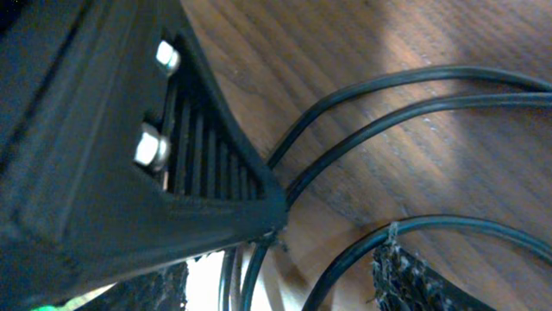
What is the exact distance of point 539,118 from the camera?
0.295ft

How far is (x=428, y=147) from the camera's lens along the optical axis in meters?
0.098

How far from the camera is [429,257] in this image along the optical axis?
0.319 feet

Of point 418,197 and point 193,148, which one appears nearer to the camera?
point 193,148

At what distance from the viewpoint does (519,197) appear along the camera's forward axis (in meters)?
0.091

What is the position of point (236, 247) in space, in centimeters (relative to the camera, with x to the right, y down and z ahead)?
(-1.5, 3.9, 11.6)

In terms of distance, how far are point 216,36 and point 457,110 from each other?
0.098m

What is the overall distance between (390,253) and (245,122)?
0.071 metres

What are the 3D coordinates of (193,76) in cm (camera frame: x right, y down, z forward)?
(-1.8, -1.8, 6.4)

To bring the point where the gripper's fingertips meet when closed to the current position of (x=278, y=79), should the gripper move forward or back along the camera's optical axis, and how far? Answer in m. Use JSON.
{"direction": "forward", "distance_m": 0.017}

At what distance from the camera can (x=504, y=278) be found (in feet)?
0.300

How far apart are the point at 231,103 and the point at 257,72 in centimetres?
1.6

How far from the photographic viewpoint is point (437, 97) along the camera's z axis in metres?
0.097

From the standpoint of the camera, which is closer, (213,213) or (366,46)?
(213,213)

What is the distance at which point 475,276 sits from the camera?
93mm

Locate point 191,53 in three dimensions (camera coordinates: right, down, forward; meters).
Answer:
(-0.018, -0.022, 0.062)

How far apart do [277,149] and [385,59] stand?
5.2 centimetres

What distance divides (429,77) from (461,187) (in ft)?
0.131

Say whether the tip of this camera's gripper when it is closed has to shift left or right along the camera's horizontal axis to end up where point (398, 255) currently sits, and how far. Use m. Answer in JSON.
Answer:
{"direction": "right", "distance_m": 0.033}

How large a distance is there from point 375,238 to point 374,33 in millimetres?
73

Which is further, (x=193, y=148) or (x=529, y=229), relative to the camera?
(x=529, y=229)

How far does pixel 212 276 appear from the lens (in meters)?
0.119

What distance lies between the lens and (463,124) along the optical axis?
0.095 meters

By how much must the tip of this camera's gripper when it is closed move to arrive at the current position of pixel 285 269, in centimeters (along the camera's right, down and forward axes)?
(0.5, 1.1, 1.5)

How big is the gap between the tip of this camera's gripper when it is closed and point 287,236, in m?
0.017
